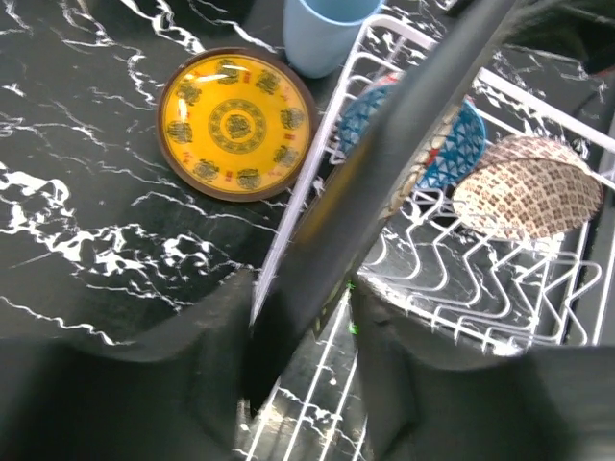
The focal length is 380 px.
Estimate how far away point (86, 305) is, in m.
0.319
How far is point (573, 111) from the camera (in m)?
0.462
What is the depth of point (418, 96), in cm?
11.5
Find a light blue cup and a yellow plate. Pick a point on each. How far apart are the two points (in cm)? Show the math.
Light blue cup: pixel (321, 28), depth ≈ 29.6 cm
Yellow plate: pixel (237, 114), depth ≈ 36.4 cm
Gap in the image plane ≈ 9.2 cm
Depth gap = 36.4 - 29.6 = 6.8 cm
Distance = √(gap in the image plane² + depth gap²) = √(9.2² + 6.8²) = 11.4 cm
